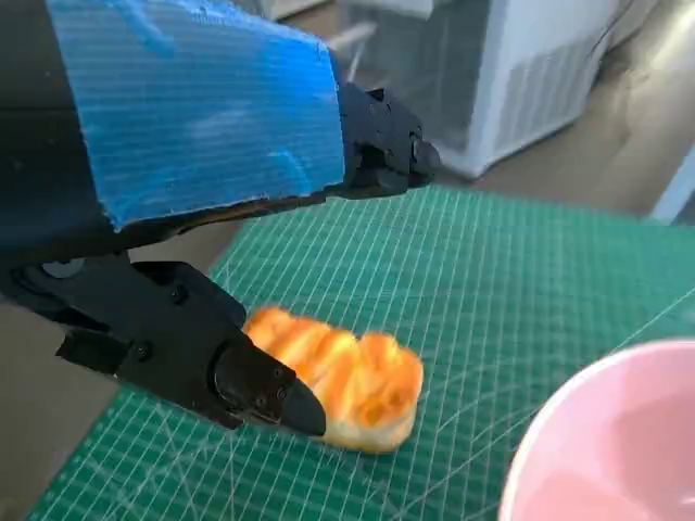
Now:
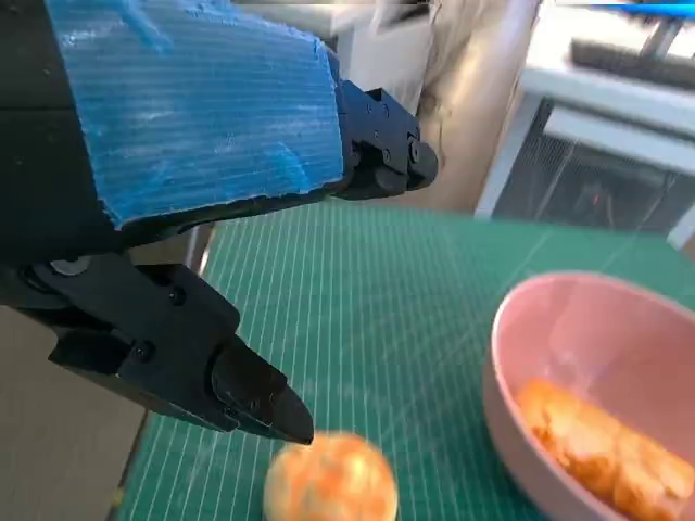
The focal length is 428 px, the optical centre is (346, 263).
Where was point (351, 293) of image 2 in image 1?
[395, 320]
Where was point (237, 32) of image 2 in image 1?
on the gripper
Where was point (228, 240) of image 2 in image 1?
[269, 232]
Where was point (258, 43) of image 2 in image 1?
on the gripper
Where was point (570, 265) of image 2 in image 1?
out of view
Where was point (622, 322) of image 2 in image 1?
out of view
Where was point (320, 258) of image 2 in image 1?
[371, 266]
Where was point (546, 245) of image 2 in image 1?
out of view
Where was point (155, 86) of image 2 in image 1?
on the gripper
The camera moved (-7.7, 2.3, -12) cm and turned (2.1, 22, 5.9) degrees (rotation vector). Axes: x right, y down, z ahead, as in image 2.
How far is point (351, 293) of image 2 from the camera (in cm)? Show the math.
In image 1: (395, 320)
Lens distortion: small
Without the rotation = (395, 320) rotated by (-2.1, -22, -5.9) degrees = (234, 341)
Parallax in x = 234 - 351 = -117 px
Pixels from centre = 234 - 346 = -112 px
Depth = (focal length · move right - pixels from centre · move ahead) / parallax = (428 · (-7.7) - (-112) · (-12)) / (-117) = (-3295.6 - 1344) / (-117) = -4639.6 / (-117) = 39.7 cm
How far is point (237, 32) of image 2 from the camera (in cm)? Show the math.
In image 1: it moves with the camera, so can't triangulate
Estimated depth ≈ 6.4 cm
